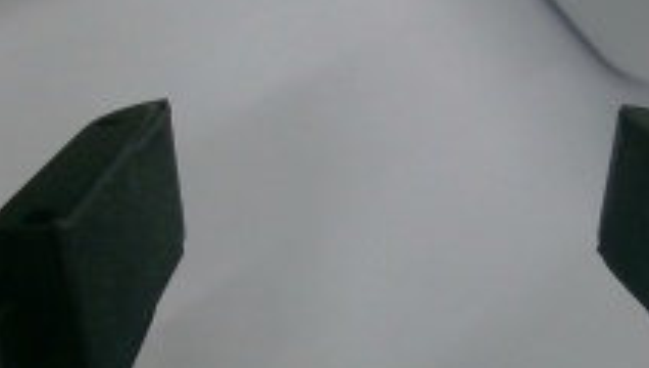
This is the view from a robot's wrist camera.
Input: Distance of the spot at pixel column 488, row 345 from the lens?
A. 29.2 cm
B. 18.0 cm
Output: B. 18.0 cm
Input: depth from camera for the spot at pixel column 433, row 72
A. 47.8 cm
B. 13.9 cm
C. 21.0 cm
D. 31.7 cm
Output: C. 21.0 cm
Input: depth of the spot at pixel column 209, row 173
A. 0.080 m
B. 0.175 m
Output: B. 0.175 m
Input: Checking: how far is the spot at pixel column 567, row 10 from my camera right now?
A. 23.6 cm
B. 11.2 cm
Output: A. 23.6 cm
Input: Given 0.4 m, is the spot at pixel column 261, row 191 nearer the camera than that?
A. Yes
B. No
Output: A. Yes
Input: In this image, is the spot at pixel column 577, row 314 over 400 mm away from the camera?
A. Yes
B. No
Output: B. No
